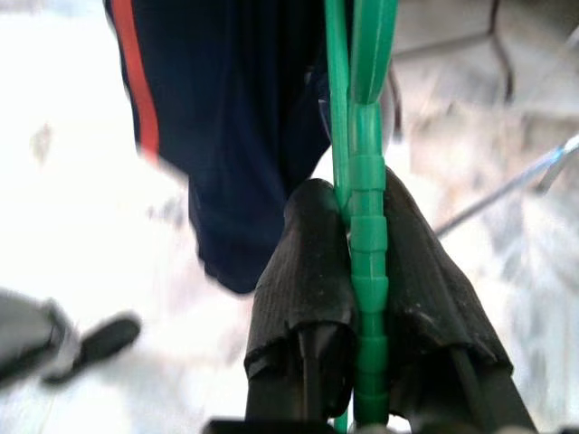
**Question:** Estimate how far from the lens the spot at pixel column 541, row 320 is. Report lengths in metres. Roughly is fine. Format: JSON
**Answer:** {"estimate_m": 0.87}

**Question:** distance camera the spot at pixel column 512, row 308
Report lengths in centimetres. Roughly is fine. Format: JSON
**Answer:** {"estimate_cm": 87}

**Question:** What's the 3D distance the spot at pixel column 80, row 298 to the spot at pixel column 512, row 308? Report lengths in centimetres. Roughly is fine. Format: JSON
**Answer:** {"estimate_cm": 98}

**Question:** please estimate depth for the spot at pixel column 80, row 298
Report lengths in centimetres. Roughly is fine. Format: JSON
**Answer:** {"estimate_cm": 76}

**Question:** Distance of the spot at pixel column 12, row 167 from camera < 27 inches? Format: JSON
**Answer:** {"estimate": false}

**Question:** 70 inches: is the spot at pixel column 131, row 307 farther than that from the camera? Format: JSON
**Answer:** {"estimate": false}

